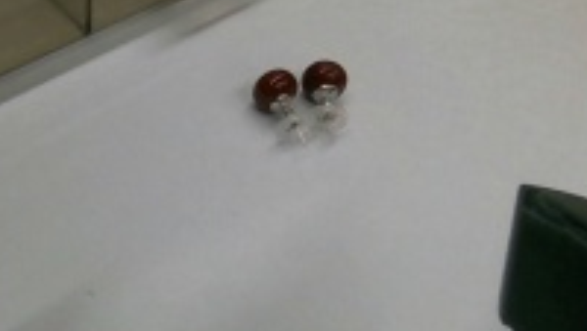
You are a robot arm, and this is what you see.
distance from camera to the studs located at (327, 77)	17 cm
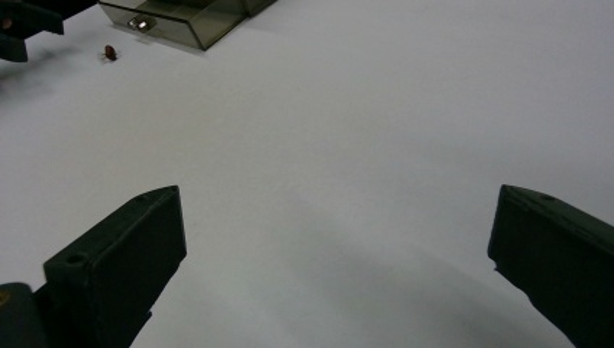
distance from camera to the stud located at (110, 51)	35 cm
